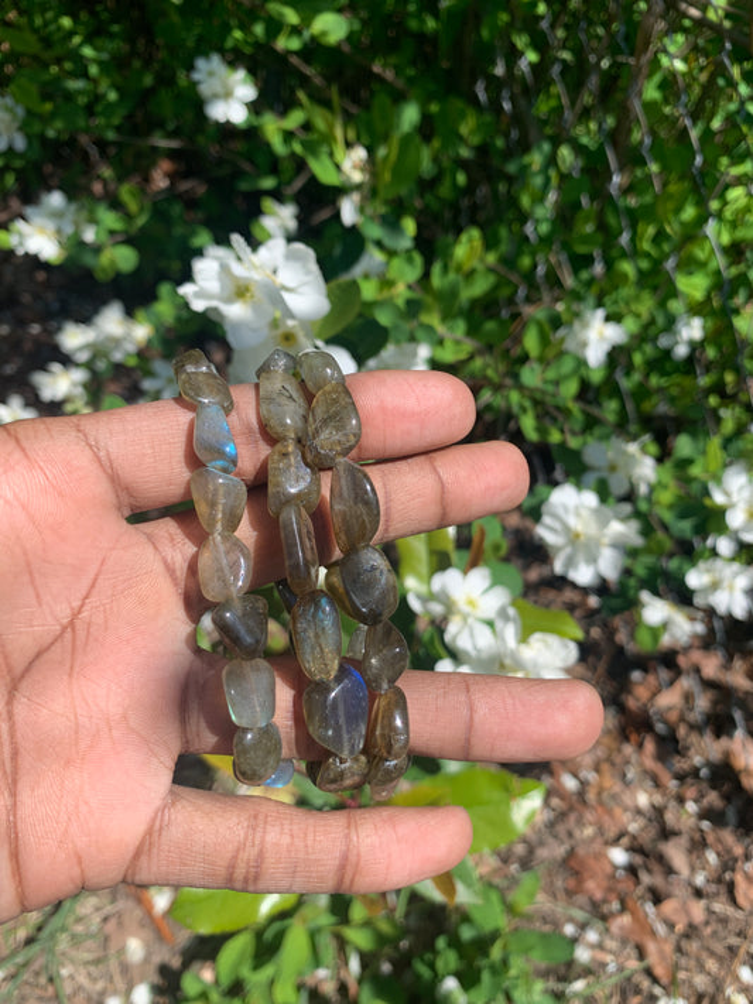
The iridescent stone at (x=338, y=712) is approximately 1.1 cm in width.
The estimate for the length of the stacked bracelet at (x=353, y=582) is 7.9 cm.
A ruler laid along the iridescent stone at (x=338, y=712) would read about 1.7 cm.
